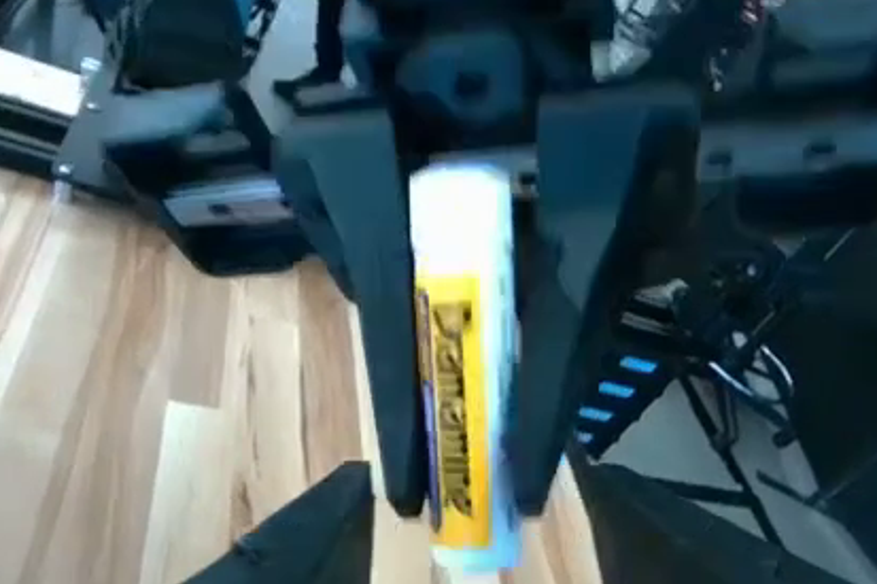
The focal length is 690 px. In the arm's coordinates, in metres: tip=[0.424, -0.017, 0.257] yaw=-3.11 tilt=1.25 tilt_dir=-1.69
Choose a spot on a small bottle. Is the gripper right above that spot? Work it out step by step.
Small bottle: pixel (457, 393)
Where the gripper would land: below the picture
Error right in the picture ≈ -0.005 m
Error up in the picture ≈ 0.025 m
Picture right, in the arm's axes = (cos(yaw), sin(yaw)) = (cos(-3.11), sin(-3.11)) = (-1.000, -0.032)
Picture up, in the arm's axes = (-sin(yaw), cos(yaw)) = (0.032, -1.000)
Move = error right × picture right + error up × picture up = -0.005 × (-1.000, -0.032) + 0.025 × (0.032, -1.000) = (0.006, -0.025) m
New position = tip + move = (0.424, -0.017) + (0.006, -0.025) = (0.430, -0.042) m
Distance to move = √(0.006² + (-0.025)²) = 0.026 m
Lined up (within 0.02 m)? 0.026 ≥ 0.02, so no
